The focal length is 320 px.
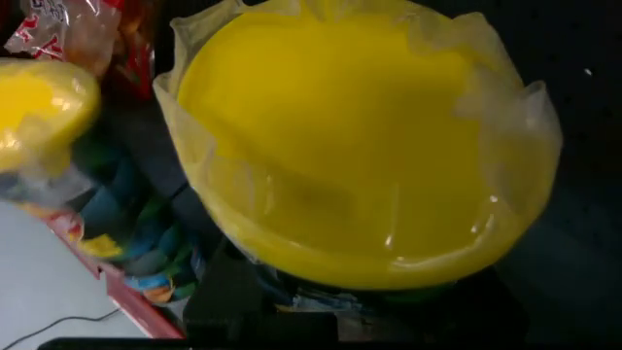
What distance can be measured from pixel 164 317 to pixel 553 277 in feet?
1.170

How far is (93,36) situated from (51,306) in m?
1.227

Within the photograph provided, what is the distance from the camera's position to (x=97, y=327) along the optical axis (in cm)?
113.1

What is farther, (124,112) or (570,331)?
(124,112)

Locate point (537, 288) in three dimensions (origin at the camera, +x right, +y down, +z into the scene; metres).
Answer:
(0.210, 0.103, 0.300)

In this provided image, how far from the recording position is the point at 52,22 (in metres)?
0.386

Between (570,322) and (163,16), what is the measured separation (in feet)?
1.843

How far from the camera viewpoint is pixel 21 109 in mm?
122

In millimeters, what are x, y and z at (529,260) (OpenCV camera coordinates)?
(212, 80, 314)

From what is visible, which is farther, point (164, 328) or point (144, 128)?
point (144, 128)

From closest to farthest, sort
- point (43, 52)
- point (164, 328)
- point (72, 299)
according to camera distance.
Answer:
1. point (164, 328)
2. point (43, 52)
3. point (72, 299)

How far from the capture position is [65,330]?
1.133 metres

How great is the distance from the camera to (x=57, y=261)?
124.8cm

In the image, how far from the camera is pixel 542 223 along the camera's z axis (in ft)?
1.073

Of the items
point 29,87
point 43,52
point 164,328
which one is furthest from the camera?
point 43,52

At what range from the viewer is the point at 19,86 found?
0.125m

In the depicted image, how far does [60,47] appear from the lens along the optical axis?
368mm

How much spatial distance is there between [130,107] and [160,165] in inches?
4.75

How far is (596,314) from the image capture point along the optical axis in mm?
286

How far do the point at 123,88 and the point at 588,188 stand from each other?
21.28 inches

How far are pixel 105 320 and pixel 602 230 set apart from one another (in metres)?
1.380

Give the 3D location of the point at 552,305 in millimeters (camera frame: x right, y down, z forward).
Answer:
(217, 116, 291)

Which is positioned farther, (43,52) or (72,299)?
(72,299)
